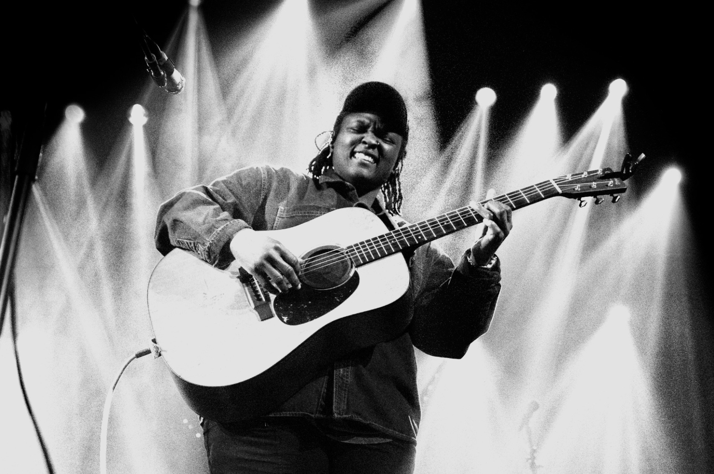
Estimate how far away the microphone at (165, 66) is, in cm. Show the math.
Edges: (140, 30), (182, 88)
Physical size across the line of sight ~ 35.0 cm
Size in pixels = sqrt((182 - 140)**2 + (88 - 30)**2) = 72 px
Focal length ~ 550 px
Depth = focal length * physical size / size in pixels = 550 * 35.0 / 72 = 267.4 cm
